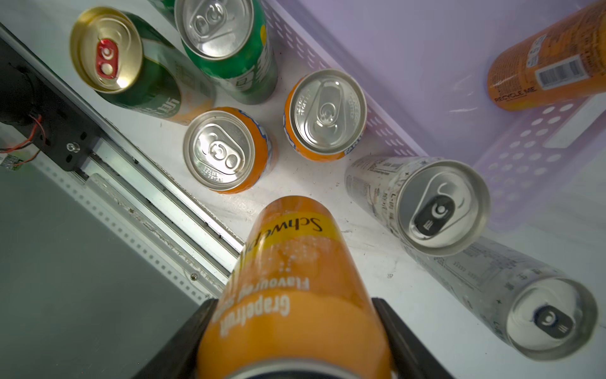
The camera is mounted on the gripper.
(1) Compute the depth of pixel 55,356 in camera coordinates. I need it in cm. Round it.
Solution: 32 centimetres.
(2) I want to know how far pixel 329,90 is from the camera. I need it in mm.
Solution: 149 millimetres.
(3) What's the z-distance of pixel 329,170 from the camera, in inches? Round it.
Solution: 11 inches.
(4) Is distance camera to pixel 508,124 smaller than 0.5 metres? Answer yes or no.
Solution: Yes.
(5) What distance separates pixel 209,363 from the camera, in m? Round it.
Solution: 0.06 metres.
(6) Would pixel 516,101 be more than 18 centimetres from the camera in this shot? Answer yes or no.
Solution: Yes.
